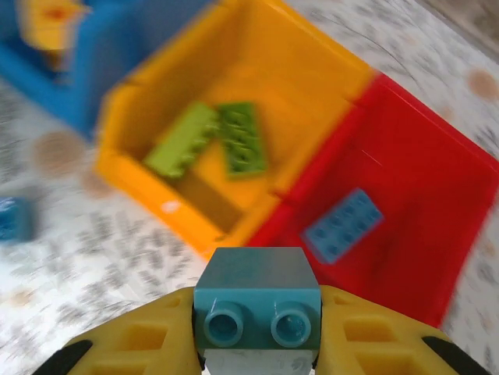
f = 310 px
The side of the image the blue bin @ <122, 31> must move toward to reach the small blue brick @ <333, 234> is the right.
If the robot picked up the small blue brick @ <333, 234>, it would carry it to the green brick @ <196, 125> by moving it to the left in the frame.
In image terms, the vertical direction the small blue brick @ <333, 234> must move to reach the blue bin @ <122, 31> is up.
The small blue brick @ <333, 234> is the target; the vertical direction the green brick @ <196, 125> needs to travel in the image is down.
